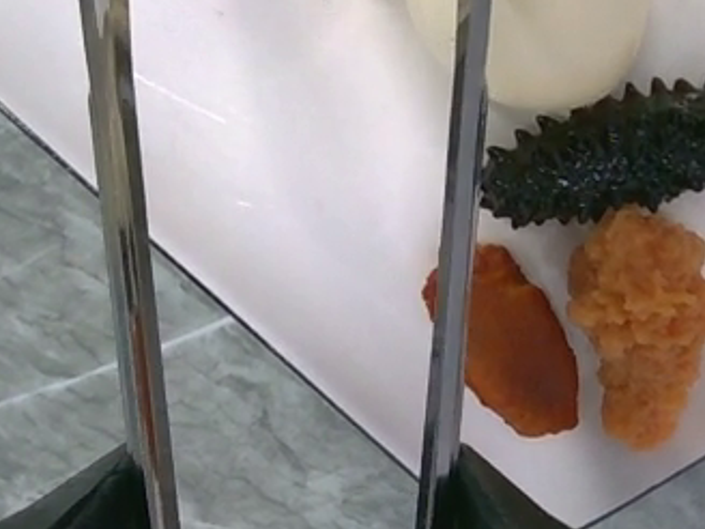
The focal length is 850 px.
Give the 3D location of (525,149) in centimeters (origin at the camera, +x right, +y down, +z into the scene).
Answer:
(4.4, -2.9, 22.3)

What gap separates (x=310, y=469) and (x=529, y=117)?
5.39 inches

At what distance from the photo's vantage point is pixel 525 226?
23.4 cm

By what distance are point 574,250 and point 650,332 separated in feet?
0.12

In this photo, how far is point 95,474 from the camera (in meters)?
0.12

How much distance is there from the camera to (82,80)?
0.22 m

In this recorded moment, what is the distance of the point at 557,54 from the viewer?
187 millimetres

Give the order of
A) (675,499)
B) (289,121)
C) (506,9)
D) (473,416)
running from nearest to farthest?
(506,9)
(289,121)
(473,416)
(675,499)

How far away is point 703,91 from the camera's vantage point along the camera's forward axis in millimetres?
215

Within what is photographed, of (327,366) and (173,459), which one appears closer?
(327,366)

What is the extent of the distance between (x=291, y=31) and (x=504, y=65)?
6.0cm

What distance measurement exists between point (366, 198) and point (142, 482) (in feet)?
0.41

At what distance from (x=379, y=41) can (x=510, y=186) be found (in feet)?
0.16

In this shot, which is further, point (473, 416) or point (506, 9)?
point (473, 416)

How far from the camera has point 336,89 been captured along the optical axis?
0.744ft

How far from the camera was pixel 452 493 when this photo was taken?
125mm

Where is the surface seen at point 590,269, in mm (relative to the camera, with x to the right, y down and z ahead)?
(62, 2, 223)

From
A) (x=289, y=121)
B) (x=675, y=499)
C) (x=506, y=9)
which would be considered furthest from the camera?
(x=675, y=499)

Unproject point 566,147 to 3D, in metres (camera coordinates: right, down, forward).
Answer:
(0.053, -0.029, 0.217)

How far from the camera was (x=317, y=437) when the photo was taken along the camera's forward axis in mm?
280

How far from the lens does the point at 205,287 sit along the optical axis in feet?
0.74

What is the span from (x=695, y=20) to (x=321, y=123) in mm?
95

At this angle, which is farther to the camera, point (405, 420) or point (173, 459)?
point (173, 459)
